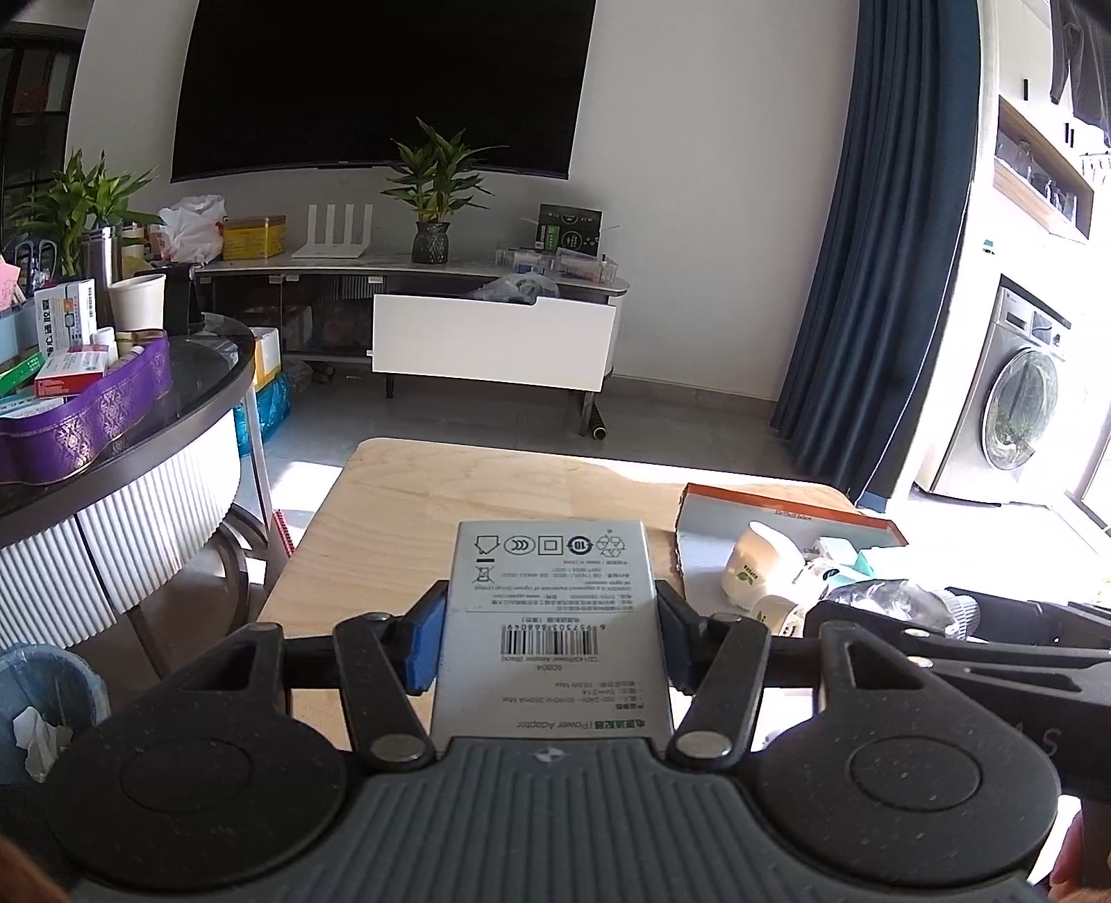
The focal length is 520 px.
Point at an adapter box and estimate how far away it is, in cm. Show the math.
Pixel: (553, 605)
Endpoints: (442, 636), (659, 630)
Size in the image = sqrt((659 - 442)^2 + (636 - 630)^2) = 217 px
True size ≈ 4.9 cm
Distance = focal length * true size / size in the image = 520 * 4.9 / 217 = 11.7 cm
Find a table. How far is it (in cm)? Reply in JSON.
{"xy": [431, 501], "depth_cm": 39.8}
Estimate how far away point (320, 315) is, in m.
1.162
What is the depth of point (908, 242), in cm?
92.6
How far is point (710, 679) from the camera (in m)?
0.078
